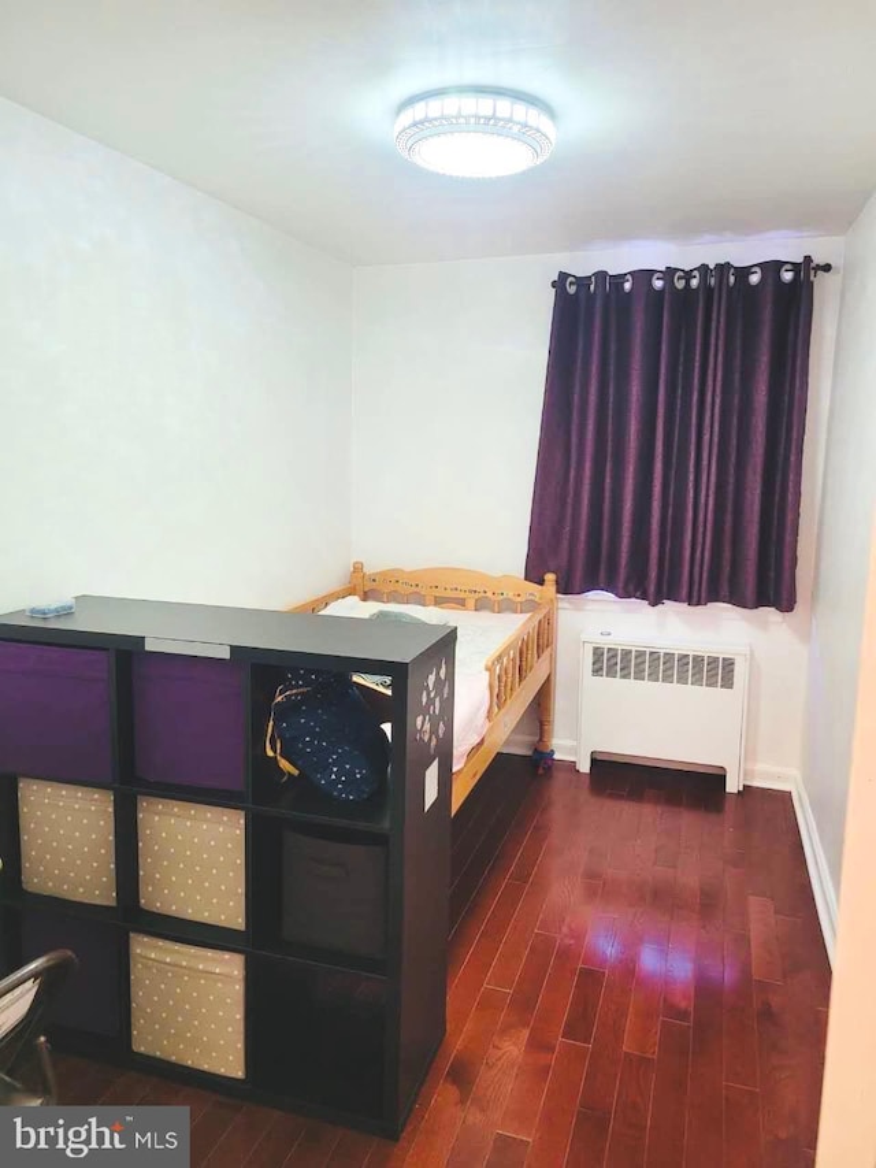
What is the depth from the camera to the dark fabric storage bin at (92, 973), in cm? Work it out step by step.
Edge pixels: (71, 913), (71, 1031)
Real size across the line of sight ≈ 30.0 cm
Apparent size = 1031 - 913 = 118 px
Focal length ≈ 830 px
Depth = focal length × real size / apparent size = 830 × 30.0 / 118 = 211.0 cm
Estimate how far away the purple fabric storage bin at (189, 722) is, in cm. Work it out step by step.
Edge pixels: (189, 657), (189, 787)
Real size across the line of sight ≈ 30.8 cm
Apparent size = 787 - 657 = 130 px
Depth = focal length × real size / apparent size = 830 × 30.8 / 130 = 196.6 cm
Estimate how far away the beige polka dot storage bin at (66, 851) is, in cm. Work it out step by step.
Edge pixels: (65, 784), (65, 900)
Real size across the line of sight ≈ 28.8 cm
Apparent size = 900 - 784 = 116 px
Depth = focal length × real size / apparent size = 830 × 28.8 / 116 = 206.1 cm
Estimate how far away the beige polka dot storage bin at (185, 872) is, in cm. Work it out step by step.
Edge pixels: (192, 802), (193, 922)
Real size across the line of sight ≈ 28.6 cm
Apparent size = √((193 - 192)² + (922 - 802)²) = 120 px
Depth = focal length × real size / apparent size = 830 × 28.6 / 120 = 197.8 cm
